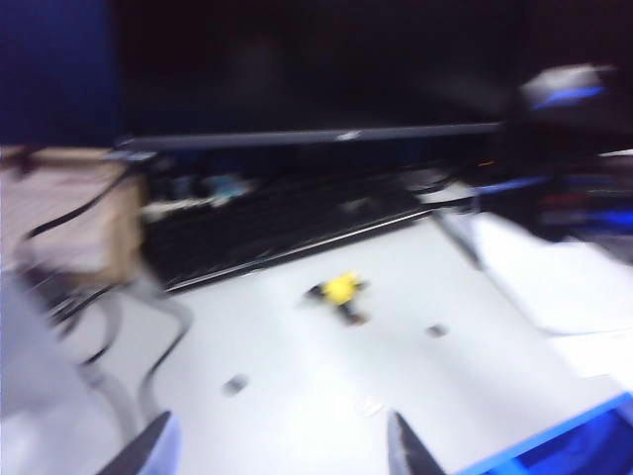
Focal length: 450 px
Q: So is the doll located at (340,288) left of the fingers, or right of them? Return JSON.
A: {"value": "right"}
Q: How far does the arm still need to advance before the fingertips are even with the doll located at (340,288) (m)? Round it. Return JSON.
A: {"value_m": 0.38}
